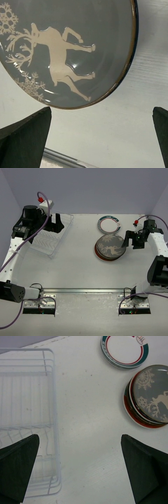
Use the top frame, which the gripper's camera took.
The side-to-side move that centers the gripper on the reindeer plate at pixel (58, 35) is 6 cm left.
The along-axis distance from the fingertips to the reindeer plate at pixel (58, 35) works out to 11 cm.
